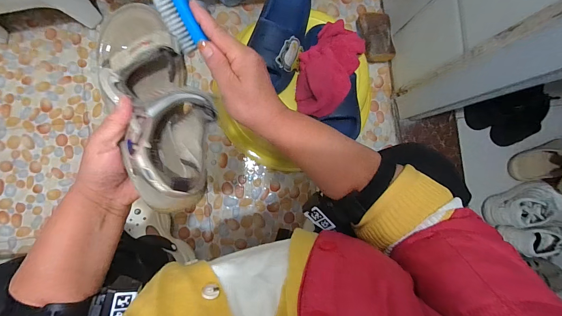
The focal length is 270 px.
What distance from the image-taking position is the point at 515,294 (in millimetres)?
192

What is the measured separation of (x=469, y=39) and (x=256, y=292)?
58.9 cm

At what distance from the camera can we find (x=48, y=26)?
75.2 centimetres

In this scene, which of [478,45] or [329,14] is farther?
[329,14]

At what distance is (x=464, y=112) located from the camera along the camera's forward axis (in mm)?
816

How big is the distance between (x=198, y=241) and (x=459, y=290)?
68.6 centimetres

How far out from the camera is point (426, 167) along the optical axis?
60.2 cm

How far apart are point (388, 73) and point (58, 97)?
0.935 metres

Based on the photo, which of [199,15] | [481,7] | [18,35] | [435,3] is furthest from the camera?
[18,35]

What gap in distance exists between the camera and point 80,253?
283 millimetres

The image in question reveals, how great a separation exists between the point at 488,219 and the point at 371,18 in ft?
2.263

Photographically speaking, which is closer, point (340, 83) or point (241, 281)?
point (241, 281)

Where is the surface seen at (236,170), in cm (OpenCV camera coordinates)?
(-13.1, 3.7, 79.8)

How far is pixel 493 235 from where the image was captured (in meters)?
0.261

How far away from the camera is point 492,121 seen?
0.807 metres

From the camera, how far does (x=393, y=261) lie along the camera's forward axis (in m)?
0.252

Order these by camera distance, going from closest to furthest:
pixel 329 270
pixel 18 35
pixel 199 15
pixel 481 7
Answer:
pixel 329 270, pixel 199 15, pixel 481 7, pixel 18 35

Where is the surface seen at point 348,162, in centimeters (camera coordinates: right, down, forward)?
(7.1, 0.5, 29.1)

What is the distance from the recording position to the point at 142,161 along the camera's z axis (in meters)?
0.267

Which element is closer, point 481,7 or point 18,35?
point 481,7

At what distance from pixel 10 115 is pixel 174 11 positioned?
29.83 inches

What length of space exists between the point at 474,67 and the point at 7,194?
1.147 metres

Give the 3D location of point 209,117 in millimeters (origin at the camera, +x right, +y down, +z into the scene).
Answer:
(-71, -39, 269)
